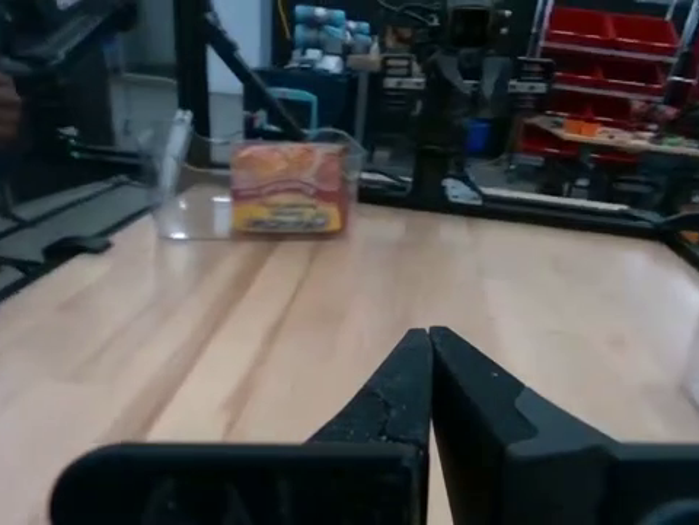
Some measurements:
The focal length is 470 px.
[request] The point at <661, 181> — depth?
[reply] 2653 millimeters
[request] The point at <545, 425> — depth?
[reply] 60 millimeters
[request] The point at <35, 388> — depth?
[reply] 316 millimeters
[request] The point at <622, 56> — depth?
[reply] 3550 millimeters
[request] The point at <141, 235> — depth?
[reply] 545 millimeters
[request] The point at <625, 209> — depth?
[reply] 742 millimeters
